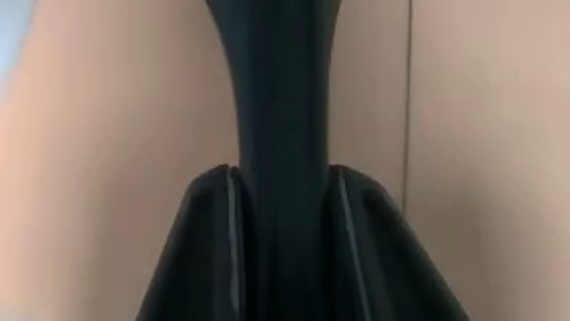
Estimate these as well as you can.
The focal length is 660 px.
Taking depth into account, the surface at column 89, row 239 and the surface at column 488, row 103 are 10.2 cm apart.
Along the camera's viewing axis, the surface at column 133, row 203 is 15.9 cm out.
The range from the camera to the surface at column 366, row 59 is 16.9 cm.
